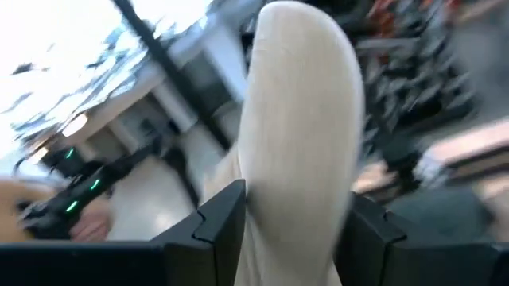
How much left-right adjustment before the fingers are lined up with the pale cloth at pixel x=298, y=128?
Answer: 0.005m right.
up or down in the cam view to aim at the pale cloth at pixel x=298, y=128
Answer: Up.
